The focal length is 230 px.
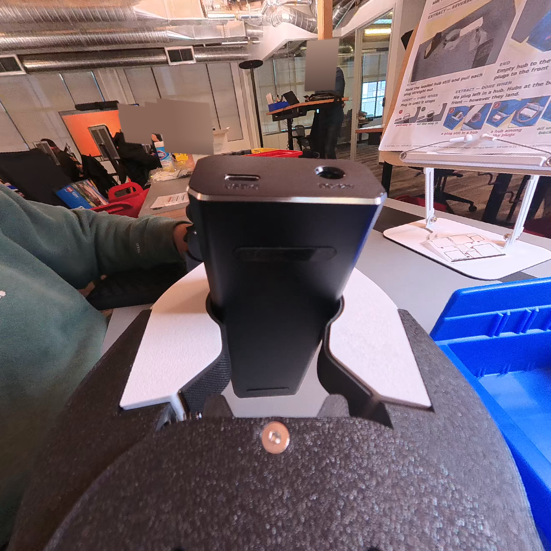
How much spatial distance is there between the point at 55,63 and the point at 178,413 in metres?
7.638

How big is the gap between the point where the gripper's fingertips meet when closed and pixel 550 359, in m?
0.284

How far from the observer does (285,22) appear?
4.335 meters

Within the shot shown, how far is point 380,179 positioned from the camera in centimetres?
405.0

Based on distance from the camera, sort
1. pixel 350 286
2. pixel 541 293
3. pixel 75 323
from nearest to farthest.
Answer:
pixel 350 286, pixel 541 293, pixel 75 323

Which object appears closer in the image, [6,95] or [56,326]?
[56,326]

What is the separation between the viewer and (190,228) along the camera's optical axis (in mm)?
309

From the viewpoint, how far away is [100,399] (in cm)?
6.0

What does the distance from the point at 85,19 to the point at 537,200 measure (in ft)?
21.532

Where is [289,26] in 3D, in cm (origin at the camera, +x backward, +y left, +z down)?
(-443.4, -27.8, -477.6)

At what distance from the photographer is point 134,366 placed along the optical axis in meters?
0.068

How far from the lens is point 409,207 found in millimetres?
638

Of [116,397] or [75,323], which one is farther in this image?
[75,323]

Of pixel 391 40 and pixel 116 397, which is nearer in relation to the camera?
pixel 116 397

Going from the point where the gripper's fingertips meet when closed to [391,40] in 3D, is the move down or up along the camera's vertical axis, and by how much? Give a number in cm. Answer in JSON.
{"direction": "up", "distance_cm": 405.5}

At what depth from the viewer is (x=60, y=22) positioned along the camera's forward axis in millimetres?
3775

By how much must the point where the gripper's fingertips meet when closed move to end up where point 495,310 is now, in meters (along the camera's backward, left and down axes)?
(-0.047, -0.183, 0.038)

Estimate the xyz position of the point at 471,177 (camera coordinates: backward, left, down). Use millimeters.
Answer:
(-3339, -2838, -1416)

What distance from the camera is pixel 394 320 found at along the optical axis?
0.085 m

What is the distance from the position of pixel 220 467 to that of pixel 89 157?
451.1 centimetres

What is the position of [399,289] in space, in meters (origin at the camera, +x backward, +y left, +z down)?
(-0.352, -0.188, 0.021)

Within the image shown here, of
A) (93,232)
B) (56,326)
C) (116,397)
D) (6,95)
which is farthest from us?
(6,95)

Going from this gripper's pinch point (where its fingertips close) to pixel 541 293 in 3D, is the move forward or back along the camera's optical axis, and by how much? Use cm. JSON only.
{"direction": "forward", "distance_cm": 4.0}

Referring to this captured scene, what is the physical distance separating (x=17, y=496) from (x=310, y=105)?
371.6 cm

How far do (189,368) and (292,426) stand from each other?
0.034m

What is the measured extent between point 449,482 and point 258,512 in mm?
36

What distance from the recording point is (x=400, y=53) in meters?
3.951
